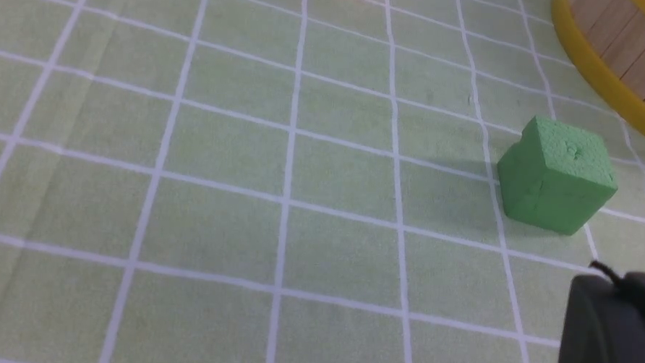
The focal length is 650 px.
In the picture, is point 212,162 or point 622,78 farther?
point 622,78

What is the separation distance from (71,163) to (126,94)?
41mm

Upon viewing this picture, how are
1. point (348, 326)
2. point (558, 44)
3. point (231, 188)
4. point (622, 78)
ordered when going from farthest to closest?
1. point (558, 44)
2. point (622, 78)
3. point (231, 188)
4. point (348, 326)

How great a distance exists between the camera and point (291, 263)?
23.2 cm

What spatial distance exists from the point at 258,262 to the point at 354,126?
88 mm

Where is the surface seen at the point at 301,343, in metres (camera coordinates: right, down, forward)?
(-0.007, 0.052, 0.214)

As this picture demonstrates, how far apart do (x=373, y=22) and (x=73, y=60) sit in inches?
6.15

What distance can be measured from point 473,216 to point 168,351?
0.140 meters

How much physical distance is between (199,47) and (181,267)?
11.2 centimetres

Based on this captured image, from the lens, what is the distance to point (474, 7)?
395 mm

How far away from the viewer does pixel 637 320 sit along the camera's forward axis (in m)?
0.097

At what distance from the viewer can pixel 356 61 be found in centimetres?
32.0

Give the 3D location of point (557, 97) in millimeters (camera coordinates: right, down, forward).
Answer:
(132, -47, 360)

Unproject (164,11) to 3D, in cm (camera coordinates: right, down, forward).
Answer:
(-7.1, -7.6, 29.6)

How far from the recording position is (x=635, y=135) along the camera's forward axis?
1.192ft

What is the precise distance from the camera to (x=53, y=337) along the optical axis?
0.627 ft

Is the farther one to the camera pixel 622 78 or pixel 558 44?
pixel 558 44

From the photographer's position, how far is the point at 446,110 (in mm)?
318

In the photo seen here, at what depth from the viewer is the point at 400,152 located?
0.288m

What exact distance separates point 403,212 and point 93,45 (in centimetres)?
14.3

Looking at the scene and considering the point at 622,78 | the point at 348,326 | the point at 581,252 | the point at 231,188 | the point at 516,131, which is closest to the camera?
the point at 348,326

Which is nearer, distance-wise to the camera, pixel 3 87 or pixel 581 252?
pixel 3 87

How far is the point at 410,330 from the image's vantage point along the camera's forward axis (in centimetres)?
23.1
